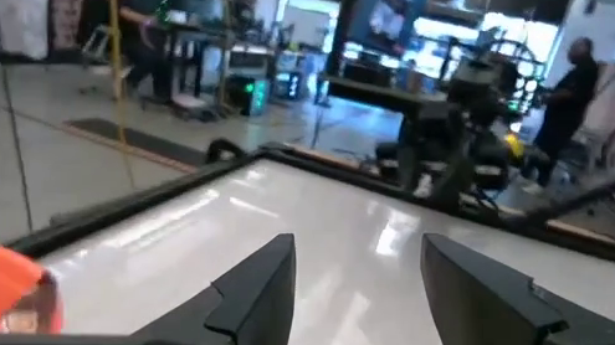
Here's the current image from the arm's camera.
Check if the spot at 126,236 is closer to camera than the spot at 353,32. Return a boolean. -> true
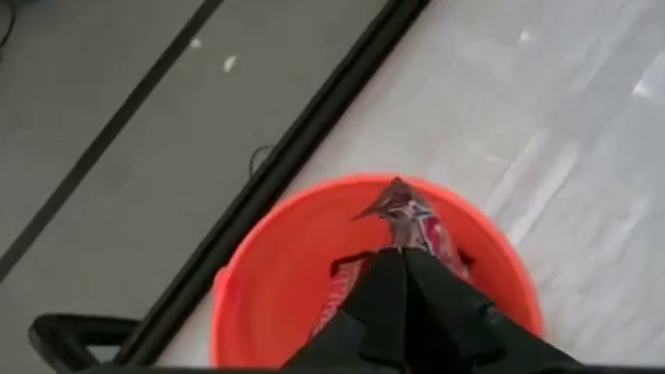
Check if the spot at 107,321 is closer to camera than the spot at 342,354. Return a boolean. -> false
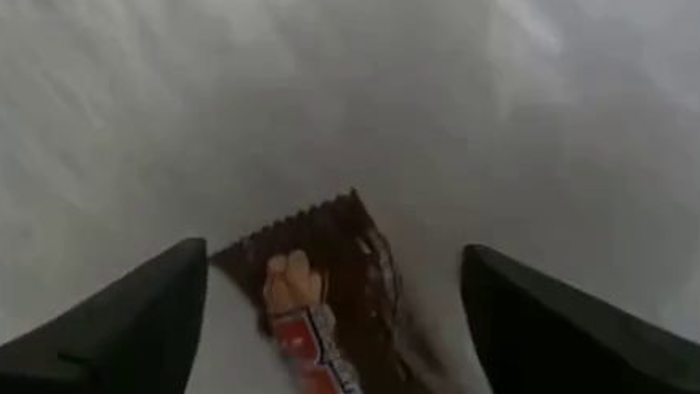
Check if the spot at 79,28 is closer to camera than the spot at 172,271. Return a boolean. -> false
